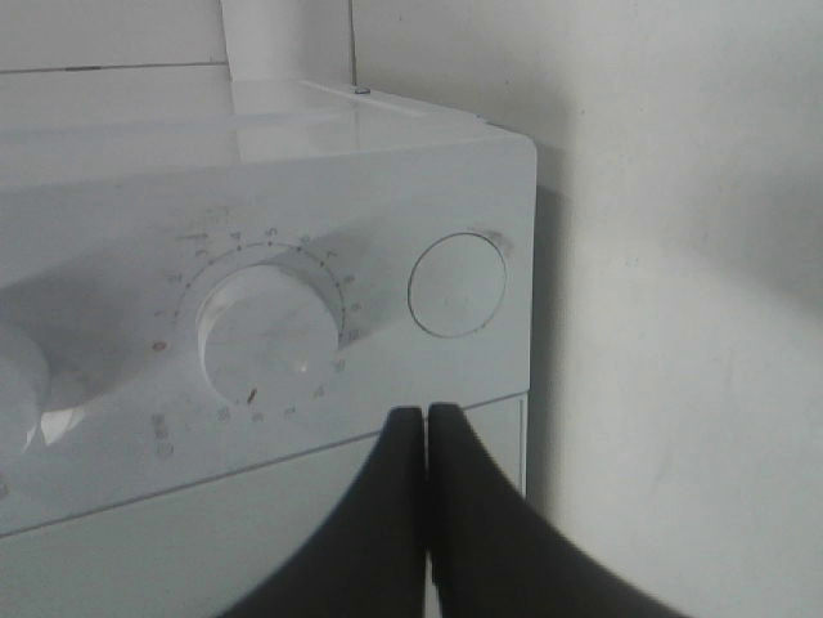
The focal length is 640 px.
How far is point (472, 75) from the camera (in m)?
0.27
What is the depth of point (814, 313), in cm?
13.5
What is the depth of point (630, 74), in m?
0.18
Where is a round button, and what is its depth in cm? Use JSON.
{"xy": [458, 277], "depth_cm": 20.4}
